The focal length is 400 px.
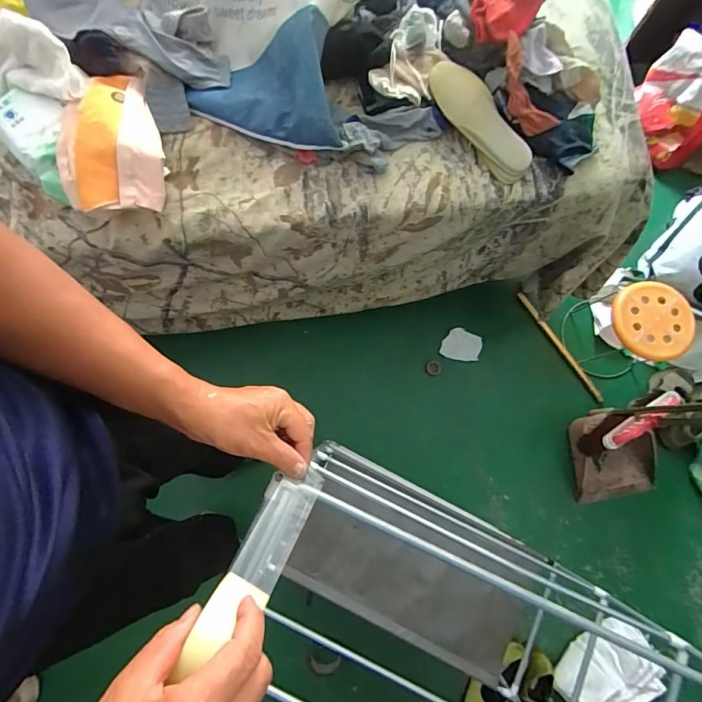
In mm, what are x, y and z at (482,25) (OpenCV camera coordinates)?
(223, -553, 672)

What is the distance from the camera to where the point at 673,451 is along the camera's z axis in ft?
4.479

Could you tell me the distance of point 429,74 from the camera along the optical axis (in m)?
0.701

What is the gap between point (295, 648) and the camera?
1.200 meters

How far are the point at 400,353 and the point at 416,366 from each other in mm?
72

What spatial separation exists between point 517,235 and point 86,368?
0.844m

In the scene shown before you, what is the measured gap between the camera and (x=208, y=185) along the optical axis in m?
0.731

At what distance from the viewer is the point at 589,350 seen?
142.8cm

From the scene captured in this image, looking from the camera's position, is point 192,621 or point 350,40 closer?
point 192,621

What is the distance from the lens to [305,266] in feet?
2.916

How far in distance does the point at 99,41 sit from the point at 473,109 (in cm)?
64.8

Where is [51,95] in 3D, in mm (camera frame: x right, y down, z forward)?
(-468, -399, 615)

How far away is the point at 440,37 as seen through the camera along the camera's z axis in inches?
28.16

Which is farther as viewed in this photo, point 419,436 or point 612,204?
point 419,436

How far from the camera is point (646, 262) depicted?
4.448 feet

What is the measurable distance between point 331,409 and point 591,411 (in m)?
0.864

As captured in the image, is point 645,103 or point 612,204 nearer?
point 612,204

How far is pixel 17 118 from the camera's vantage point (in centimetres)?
62.1

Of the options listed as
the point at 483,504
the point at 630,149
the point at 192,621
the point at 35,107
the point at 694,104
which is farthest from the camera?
the point at 694,104

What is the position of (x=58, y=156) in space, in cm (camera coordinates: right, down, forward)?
(-45.8, -30.5, 61.8)

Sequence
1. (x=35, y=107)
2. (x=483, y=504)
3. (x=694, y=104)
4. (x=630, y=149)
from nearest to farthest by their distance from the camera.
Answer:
(x=35, y=107)
(x=630, y=149)
(x=483, y=504)
(x=694, y=104)

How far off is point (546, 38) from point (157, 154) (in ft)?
2.324

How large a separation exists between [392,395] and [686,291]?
99.1cm
